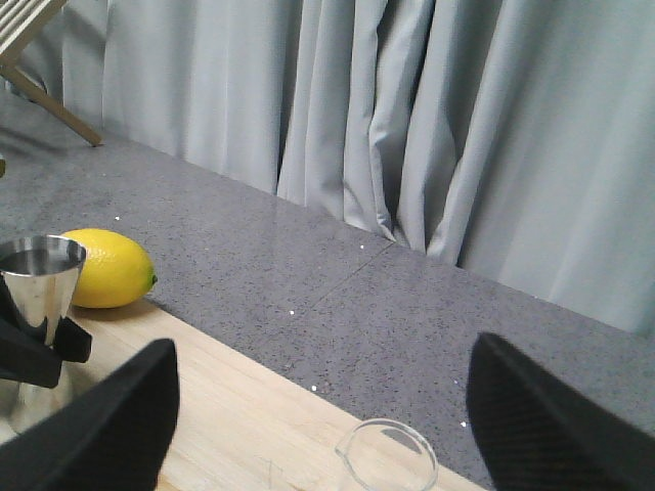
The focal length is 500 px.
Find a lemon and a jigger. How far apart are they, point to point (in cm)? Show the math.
Lemon: pixel (103, 268), depth ~ 38.4 cm
Jigger: pixel (36, 281), depth ~ 26.5 cm
Difference across the image ~ 1.8 cm
Depth difference = 38.4 - 26.5 = 11.9 cm
Distance = sqrt(difference across the image**2 + depth difference**2) = sqrt(1.8**2 + 11.9**2) = 12.0 cm
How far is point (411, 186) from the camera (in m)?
0.623
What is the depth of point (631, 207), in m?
0.518
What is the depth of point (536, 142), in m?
0.574
